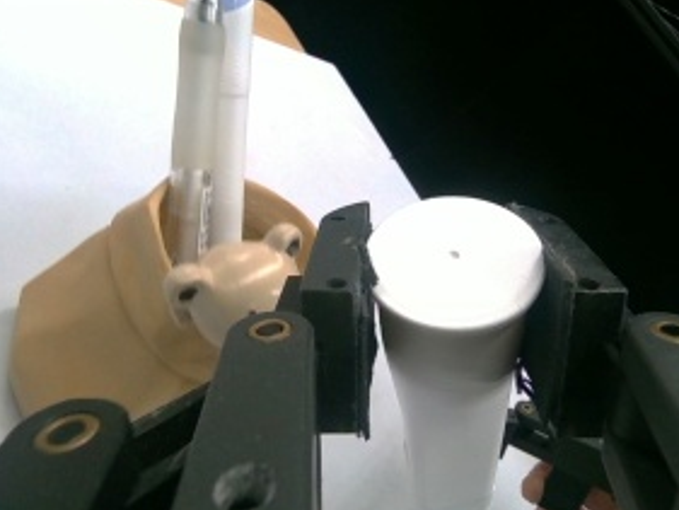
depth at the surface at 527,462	15.2 in
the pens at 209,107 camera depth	5.9 in
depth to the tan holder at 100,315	5.9 in
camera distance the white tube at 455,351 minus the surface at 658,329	0.8 in
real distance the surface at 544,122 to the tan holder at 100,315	40.5 in
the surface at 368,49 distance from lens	46.6 in
